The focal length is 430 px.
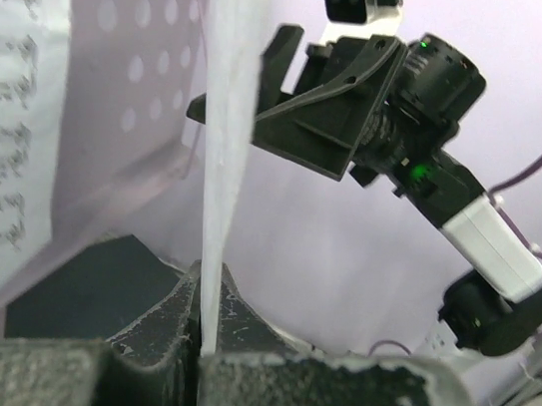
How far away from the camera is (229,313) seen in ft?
0.307

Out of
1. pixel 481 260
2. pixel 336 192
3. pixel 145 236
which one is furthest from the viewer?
pixel 145 236

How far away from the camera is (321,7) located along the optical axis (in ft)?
2.581

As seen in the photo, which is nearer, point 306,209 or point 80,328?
point 80,328

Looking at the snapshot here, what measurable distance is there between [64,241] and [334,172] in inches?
7.78

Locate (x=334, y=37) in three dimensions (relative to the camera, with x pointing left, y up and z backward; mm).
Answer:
(-52, 137, -368)

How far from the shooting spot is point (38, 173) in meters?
0.241

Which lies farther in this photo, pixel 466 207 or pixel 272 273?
pixel 272 273

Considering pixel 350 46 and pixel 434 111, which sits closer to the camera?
pixel 350 46

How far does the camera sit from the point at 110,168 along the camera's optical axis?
0.351 metres

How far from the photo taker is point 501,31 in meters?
0.725

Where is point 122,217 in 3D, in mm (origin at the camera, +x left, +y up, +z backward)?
(124, -12, -349)

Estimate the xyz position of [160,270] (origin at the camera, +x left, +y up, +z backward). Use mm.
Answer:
(245, -150, -929)

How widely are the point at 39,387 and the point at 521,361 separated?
1.022m

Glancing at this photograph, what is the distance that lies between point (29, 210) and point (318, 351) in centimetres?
88.8

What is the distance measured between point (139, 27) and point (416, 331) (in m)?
0.849

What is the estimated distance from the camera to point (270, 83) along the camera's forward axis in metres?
0.339

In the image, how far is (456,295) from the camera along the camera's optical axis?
56.7 centimetres

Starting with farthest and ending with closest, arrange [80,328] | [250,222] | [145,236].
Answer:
[145,236], [250,222], [80,328]

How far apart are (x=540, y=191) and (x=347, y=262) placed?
0.365 m

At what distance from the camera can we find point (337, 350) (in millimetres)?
1018

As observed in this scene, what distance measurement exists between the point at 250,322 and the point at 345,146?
0.742ft

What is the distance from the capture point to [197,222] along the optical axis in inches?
39.87
